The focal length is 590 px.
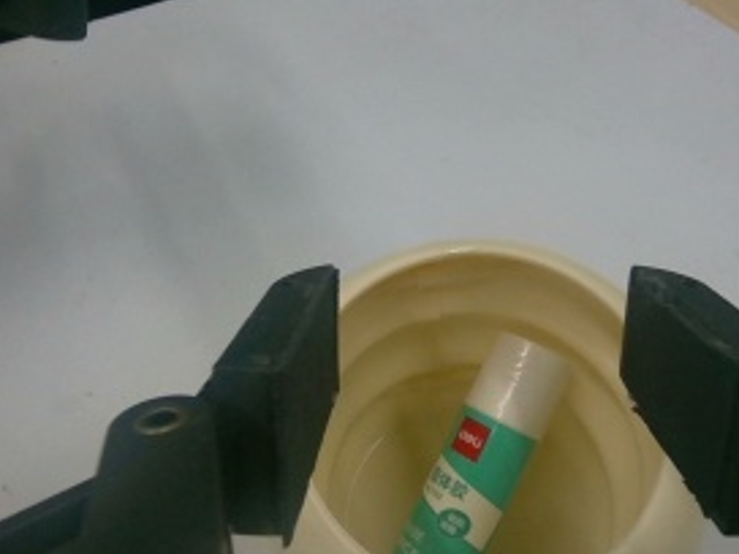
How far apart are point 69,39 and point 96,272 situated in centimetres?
13.9

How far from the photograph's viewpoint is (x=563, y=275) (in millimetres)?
147

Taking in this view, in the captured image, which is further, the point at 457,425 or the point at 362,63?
the point at 362,63

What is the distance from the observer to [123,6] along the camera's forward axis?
1.482 ft

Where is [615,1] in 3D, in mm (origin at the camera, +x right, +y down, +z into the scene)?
(172, -193, 396)

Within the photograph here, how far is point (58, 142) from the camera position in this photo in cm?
35.4

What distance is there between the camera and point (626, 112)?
1.066 ft

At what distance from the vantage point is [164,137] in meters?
0.348

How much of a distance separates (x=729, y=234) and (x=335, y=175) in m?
0.198

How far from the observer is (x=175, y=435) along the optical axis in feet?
0.222

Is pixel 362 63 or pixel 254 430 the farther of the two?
pixel 362 63

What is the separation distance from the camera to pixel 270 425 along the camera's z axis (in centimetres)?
7.3

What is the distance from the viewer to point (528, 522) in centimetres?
19.8

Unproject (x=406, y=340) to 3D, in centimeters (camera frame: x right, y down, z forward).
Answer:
(1.2, 1.9, 17.9)

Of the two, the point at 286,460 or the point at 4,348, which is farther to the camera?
the point at 4,348

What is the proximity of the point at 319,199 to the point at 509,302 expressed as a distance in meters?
0.159

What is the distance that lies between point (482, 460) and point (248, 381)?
10.9cm

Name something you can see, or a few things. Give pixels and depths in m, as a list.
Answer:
- cup (465, 259): 0.155 m
